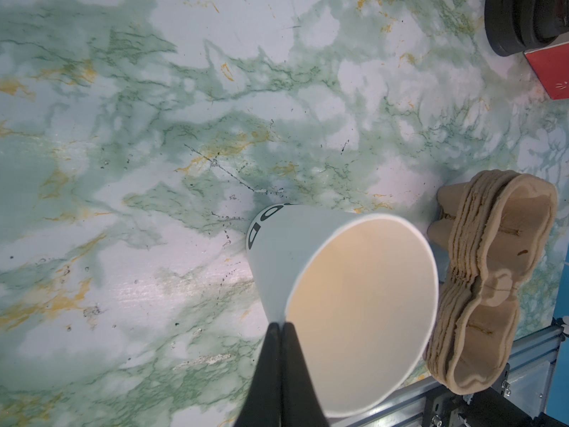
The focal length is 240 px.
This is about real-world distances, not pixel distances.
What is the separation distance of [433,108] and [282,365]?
290 millimetres

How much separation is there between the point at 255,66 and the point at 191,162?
82 millimetres

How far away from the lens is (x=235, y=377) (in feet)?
0.722

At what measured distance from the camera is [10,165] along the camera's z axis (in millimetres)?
128

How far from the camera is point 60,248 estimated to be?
0.480 feet

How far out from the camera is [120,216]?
157 millimetres

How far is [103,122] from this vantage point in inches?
5.61

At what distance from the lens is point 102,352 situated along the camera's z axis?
16.9 centimetres

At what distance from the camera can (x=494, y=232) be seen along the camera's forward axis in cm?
23.0

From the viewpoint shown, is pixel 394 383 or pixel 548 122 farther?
pixel 548 122

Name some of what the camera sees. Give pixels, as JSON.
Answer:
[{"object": "pale paper cup", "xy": [359, 307]}]

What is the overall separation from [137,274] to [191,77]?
5.34 inches

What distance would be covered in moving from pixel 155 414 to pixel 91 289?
111 mm

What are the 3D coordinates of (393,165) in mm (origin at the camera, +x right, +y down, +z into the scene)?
(113, -48, 252)

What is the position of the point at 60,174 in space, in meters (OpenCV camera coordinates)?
(-0.136, -0.022, 0.139)

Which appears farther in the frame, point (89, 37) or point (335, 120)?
point (335, 120)

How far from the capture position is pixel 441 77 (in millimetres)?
257

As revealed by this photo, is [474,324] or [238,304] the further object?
[474,324]
